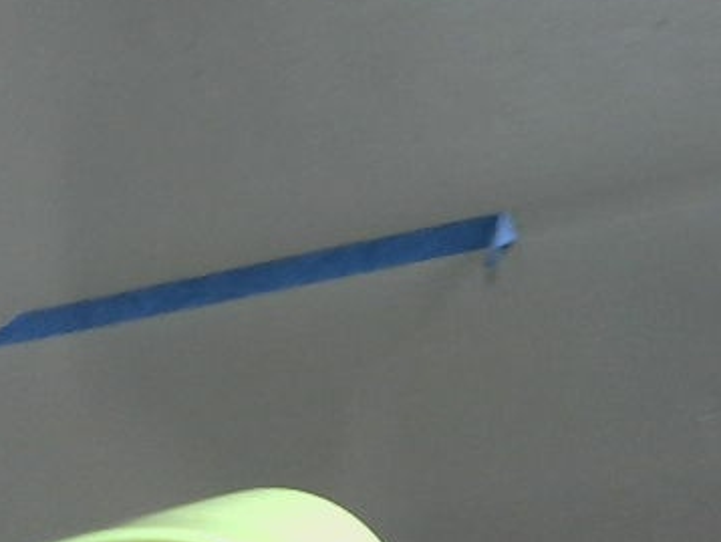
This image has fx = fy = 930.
The camera is separated from the point at (53, 361) by 0.313 m.
The point at (291, 341) lies at roughly 0.298 m from the camera.
The depth of the point at (266, 188) is 0.305 m.
The distance from the camera to the point at (683, 75) is 0.283 m.
Relative to the camera, the point at (264, 208) sits at a depth of 0.305 m.
The depth at the point at (705, 478) is 0.270 m.
